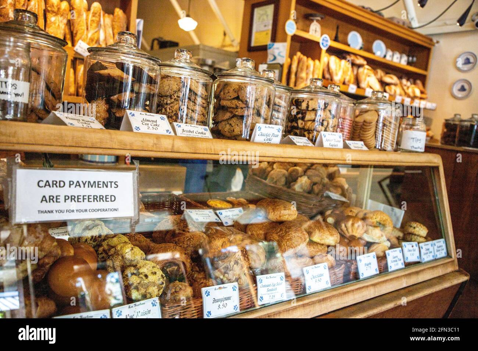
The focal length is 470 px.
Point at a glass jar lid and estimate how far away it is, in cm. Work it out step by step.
Position in the image: (125, 47)
Edge pixels: (88, 47), (160, 60)
Span in pixels = sqrt((160 - 88)**2 + (60 - 47)**2) = 73 px
Real span ~ 19.1 cm
Distance from the camera = focal length * real span / span in pixels = 470 * 19.1 / 73 = 123.0 cm
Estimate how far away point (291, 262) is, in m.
1.509
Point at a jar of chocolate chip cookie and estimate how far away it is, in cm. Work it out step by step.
Position in the image: (120, 81)
Edge pixels: (104, 126), (135, 34)
Span in pixels = sqrt((135 - 104)**2 + (126 - 34)**2) = 97 px
Real span ~ 24.6 cm
Distance from the camera = focal length * real span / span in pixels = 470 * 24.6 / 97 = 119.2 cm
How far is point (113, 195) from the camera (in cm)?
114.6
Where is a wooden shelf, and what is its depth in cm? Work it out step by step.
Position in the image: (361, 53)
Edge pixels: (294, 33), (427, 74)
Span in pixels = sqrt((427 - 294)**2 + (74 - 33)**2) = 139 px
Real span ~ 131.3 cm
Distance from the camera = focal length * real span / span in pixels = 470 * 131.3 / 139 = 444.0 cm
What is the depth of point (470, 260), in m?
2.734
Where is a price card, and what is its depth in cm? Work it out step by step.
Position in the image: (72, 120)
Edge pixels: (43, 119), (104, 127)
Span in pixels = sqrt((104 - 43)**2 + (127 - 119)**2) = 62 px
Real span ~ 13.9 cm
Distance from the camera = focal length * real span / span in pixels = 470 * 13.9 / 62 = 105.4 cm
